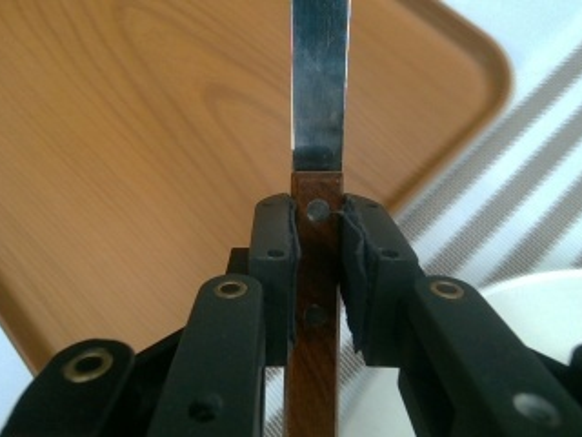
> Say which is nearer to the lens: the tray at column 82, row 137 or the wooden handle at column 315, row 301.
the wooden handle
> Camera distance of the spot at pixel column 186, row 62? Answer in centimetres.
approximately 21.5 centimetres
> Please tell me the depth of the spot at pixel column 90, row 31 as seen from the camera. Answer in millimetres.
approximately 223 millimetres
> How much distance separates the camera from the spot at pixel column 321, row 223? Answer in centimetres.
approximately 9.9 centimetres
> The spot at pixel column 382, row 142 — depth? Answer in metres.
approximately 0.197 metres
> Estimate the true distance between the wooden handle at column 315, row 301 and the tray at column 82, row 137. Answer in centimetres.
approximately 16.7 centimetres
